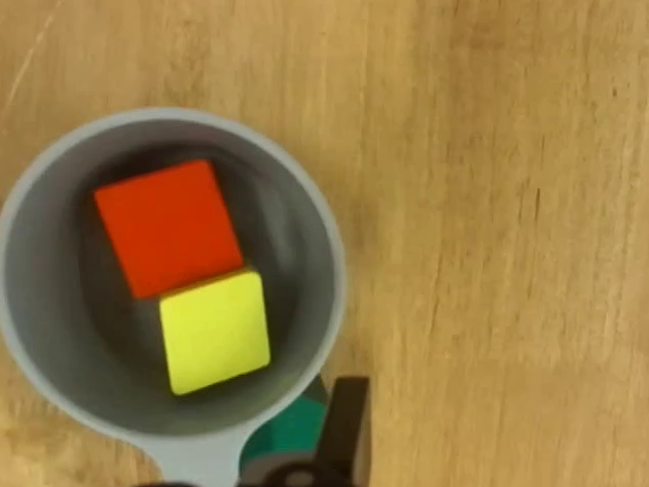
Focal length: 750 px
Reading the picture upward from its lower edge, which comes last, the orange block seen at (159, 208) or the yellow block seen at (214, 316)? the orange block
Suppose I mirror this picture across its horizontal axis. Would the yellow block seen at (214, 316) then appear on the left or right? left
